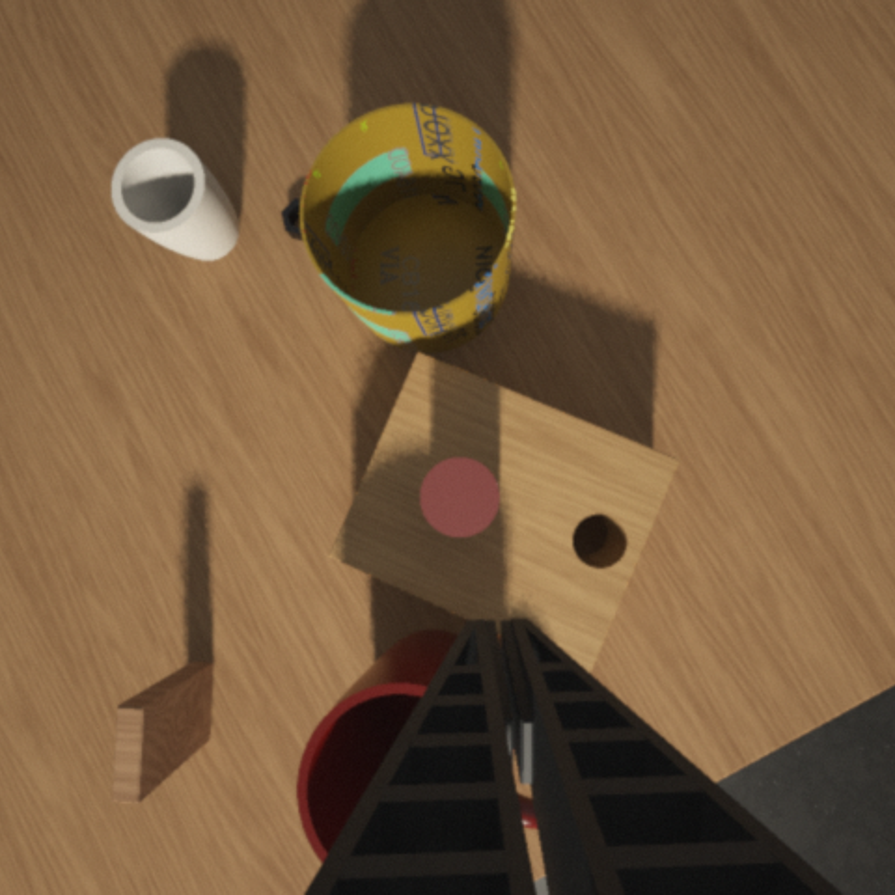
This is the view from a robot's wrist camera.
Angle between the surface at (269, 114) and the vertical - 90°
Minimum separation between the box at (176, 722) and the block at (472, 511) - 101mm
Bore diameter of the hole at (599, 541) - 25mm
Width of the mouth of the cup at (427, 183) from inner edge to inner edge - 90mm
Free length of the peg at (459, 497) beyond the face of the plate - 33mm
